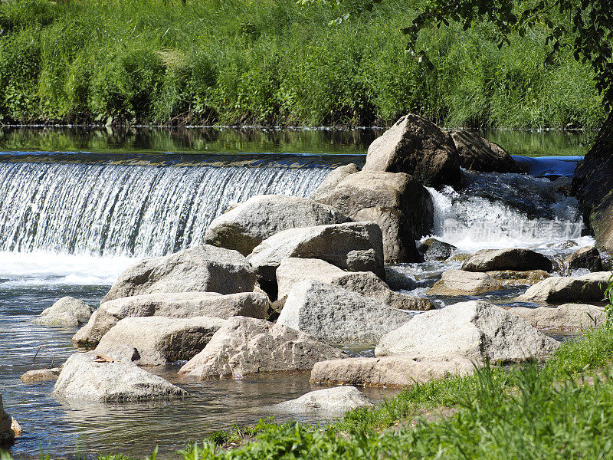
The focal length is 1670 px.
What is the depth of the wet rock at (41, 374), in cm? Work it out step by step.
Opposite edges: (20, 377), (60, 373)
Physical span ~ 30.1 cm
Apparent span = sqrt((60 - 20)**2 + (377 - 373)**2) = 40 px
Depth = focal length * physical span / apparent span = 1670 * 30.1 / 40 = 1256.7 cm
